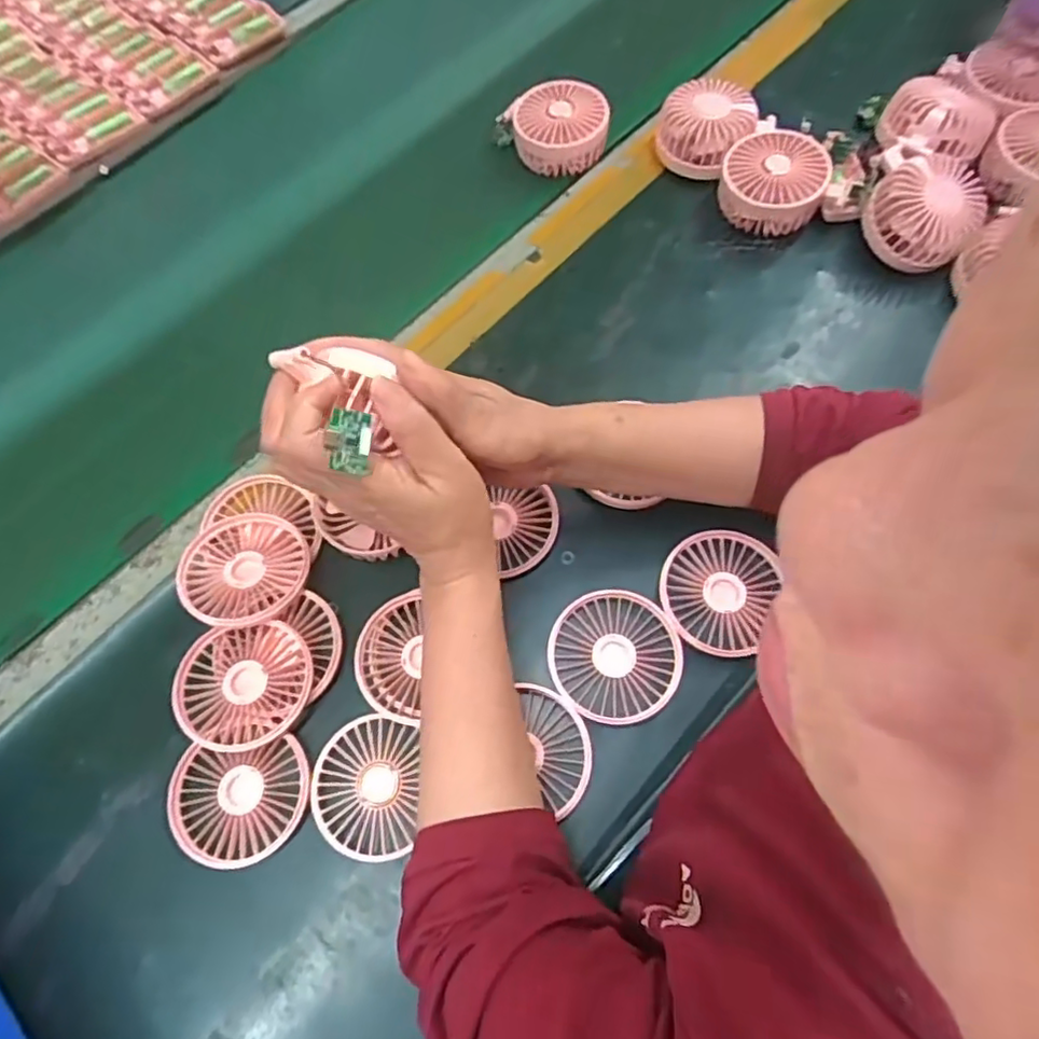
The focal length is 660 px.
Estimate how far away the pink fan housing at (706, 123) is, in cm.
59.5
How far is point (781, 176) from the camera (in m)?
0.55
